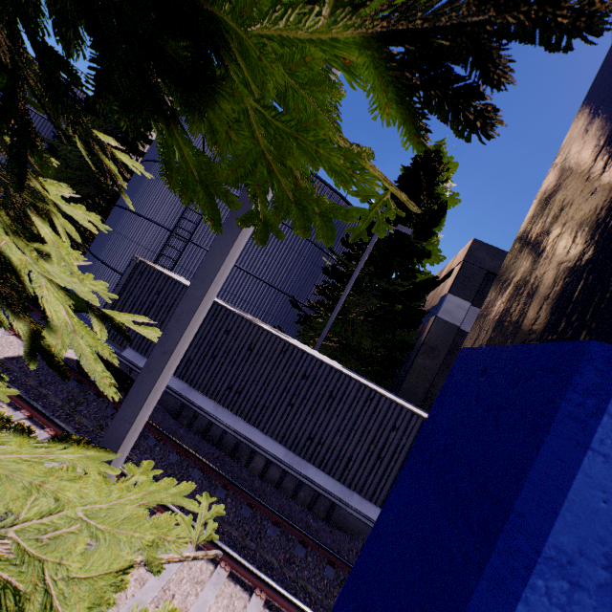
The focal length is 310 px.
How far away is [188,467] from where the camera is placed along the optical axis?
26.3 ft

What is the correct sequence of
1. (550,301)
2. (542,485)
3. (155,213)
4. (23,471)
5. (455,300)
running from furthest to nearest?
(155,213)
(455,300)
(23,471)
(550,301)
(542,485)

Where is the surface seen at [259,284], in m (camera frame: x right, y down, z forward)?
(-2.37, -1.10, 15.65)

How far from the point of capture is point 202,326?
28.6ft

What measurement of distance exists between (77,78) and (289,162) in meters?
1.26

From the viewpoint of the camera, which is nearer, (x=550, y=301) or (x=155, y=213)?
(x=550, y=301)

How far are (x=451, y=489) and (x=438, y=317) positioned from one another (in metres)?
11.9

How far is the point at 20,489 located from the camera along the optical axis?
1.59 m

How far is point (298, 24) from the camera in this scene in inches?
31.9

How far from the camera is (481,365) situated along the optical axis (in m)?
1.24

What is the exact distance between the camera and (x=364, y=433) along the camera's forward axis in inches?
297

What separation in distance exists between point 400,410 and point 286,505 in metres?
4.31

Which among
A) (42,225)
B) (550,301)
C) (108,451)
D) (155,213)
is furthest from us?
(155,213)

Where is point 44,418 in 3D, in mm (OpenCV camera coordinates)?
(-5782, 2484, 6766)

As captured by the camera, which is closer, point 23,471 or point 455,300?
point 23,471

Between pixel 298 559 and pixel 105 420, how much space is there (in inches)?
236

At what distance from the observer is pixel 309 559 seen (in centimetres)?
707

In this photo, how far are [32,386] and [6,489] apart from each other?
8.77 m

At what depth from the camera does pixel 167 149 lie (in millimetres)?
1649

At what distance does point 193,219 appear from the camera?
50.1 ft

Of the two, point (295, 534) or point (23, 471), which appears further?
point (295, 534)

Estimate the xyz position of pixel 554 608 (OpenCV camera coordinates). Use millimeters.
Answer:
(499, 609, 615)

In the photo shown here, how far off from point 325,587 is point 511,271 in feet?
26.6
